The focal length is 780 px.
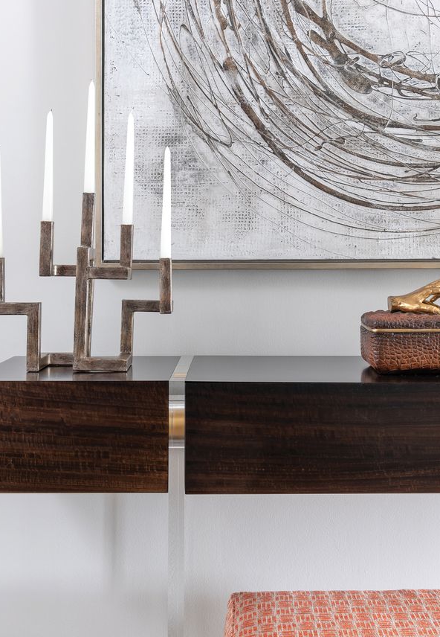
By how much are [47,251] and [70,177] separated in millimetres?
321

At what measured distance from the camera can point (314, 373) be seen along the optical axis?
4.03 ft

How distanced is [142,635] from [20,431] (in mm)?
651

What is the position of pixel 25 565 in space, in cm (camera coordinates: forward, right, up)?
(159, -38, -48)

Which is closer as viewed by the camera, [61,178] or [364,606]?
[364,606]

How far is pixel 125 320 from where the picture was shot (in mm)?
1252

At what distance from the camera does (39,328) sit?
124 cm

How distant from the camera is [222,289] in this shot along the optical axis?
152 centimetres

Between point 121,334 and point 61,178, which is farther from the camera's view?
point 61,178

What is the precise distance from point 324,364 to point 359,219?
30 cm

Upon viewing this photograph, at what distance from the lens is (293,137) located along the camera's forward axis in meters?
1.45

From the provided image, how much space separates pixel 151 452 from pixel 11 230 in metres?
0.61

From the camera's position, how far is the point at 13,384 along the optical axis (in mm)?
1146

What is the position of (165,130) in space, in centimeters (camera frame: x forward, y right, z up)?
(145, -10, 36)

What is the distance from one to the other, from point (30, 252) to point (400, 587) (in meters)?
0.98

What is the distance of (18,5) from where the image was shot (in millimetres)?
1477

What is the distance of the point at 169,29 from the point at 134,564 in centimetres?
104

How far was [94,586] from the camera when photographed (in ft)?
5.23

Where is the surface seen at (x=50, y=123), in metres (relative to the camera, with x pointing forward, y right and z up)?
(1.23, -0.27, 0.31)

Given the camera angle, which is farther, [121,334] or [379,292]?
[379,292]

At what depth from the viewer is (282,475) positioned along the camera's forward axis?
3.75 ft
